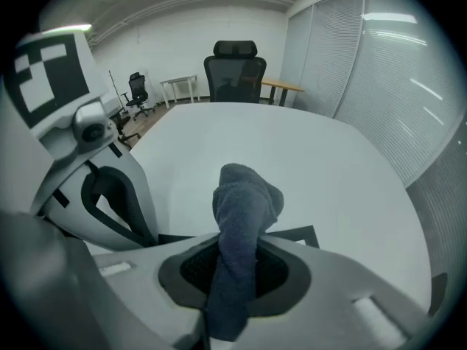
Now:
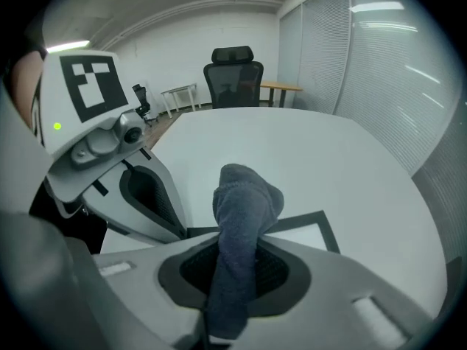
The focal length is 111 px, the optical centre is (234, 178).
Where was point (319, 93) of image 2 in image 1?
[321, 95]
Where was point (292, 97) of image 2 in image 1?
[293, 97]
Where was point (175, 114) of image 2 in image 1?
[172, 105]
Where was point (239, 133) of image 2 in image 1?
[232, 130]
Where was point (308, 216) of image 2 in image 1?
[296, 231]
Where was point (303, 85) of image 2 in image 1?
[306, 86]
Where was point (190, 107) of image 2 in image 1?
[188, 98]
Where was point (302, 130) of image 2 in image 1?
[300, 132]
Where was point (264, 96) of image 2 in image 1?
[265, 94]
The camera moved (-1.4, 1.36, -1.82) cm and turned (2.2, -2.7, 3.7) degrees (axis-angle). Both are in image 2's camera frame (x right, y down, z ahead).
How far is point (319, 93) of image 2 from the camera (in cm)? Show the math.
Same point in image 1: (321, 95)
Lens distortion: too large to triangulate
Estimated depth ≈ 114.3 cm
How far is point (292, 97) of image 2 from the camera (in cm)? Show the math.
Same point in image 1: (293, 97)
Lens distortion: too large to triangulate
Estimated depth ≈ 179.4 cm
